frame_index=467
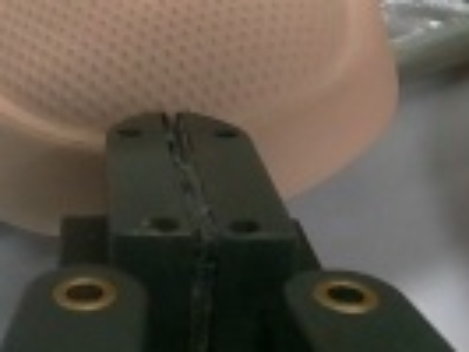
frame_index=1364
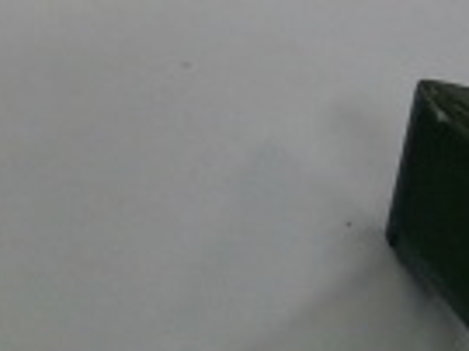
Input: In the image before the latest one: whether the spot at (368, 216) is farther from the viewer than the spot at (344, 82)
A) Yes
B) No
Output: A) Yes
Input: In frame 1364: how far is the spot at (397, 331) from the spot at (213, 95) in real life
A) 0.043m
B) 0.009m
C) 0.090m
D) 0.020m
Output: A) 0.043m
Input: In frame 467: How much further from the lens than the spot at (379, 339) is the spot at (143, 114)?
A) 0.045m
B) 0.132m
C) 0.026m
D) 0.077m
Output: A) 0.045m
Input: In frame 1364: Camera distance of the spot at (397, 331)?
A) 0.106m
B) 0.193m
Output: A) 0.106m
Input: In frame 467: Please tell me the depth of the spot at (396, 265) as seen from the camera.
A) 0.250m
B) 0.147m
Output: B) 0.147m
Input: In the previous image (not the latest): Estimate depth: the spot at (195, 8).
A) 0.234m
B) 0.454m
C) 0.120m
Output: C) 0.120m
